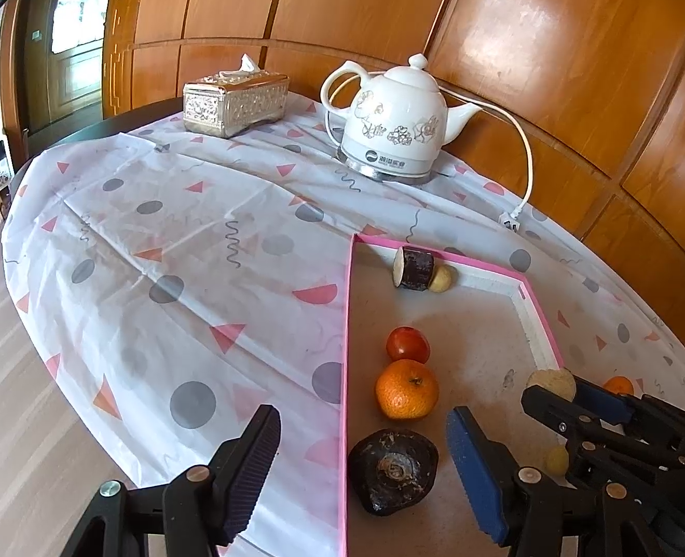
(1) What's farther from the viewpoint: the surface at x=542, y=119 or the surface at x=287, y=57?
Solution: The surface at x=287, y=57
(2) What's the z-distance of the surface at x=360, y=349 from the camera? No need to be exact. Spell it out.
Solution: Twenty-two centimetres
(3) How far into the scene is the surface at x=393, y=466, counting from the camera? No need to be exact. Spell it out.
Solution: Fourteen centimetres
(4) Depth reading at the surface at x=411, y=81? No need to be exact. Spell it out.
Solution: Thirty-eight centimetres
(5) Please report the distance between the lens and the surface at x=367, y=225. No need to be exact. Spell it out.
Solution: Thirty-five centimetres
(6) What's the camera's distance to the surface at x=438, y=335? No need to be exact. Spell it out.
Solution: Twenty-five centimetres
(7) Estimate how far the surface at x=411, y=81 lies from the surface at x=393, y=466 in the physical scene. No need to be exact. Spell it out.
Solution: Forty-five centimetres
